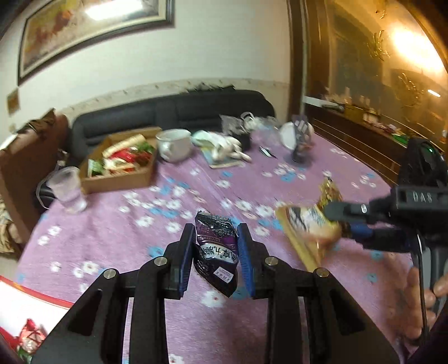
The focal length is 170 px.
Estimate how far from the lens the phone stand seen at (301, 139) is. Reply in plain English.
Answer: Measured from the camera, the phone stand seen at (301, 139) is 39.8 centimeters away.
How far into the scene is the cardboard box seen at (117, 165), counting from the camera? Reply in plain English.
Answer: The cardboard box seen at (117, 165) sits 38.5 centimeters from the camera.
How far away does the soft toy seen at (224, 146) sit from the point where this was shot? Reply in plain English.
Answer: The soft toy seen at (224, 146) appears at a camera distance of 40.4 centimeters.
